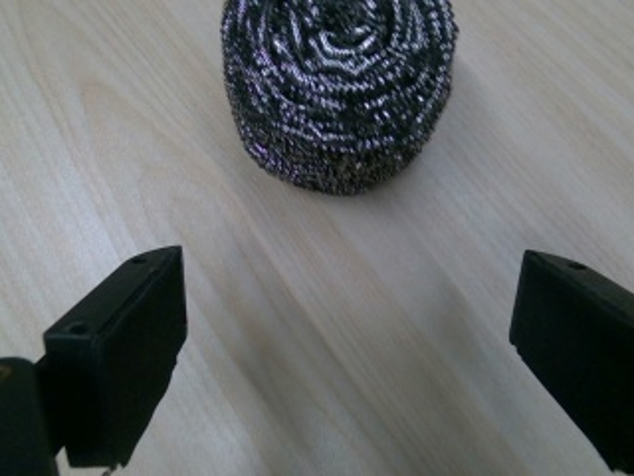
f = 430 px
- the point at (x=563, y=106) range from camera: 13 centimeters.
- the point at (x=155, y=70) depth from viewpoint: 14 centimeters.
- viewer distance to the point at (x=40, y=332): 12 centimeters.
- deeper of the point at (x=617, y=344) and the point at (x=52, y=151): The point at (x=52, y=151).
- point-to-point distance the point at (x=52, y=151)–the point at (x=361, y=332): 11 centimeters.
- depth reading for the point at (x=361, y=332): 12 centimeters.
- the point at (x=16, y=127) depth value: 14 centimeters.
